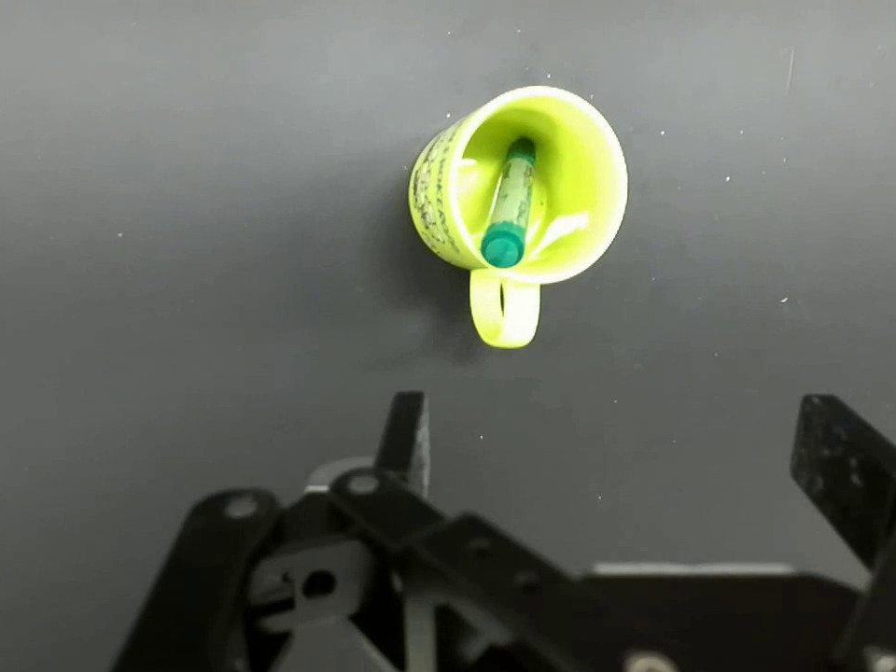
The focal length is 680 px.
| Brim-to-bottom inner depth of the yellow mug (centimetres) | 9 centimetres |
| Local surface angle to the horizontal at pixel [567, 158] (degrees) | 88 deg |
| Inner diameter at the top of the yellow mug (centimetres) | 8 centimetres |
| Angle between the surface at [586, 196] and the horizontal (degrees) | 90 deg |
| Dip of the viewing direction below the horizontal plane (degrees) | 73 deg |
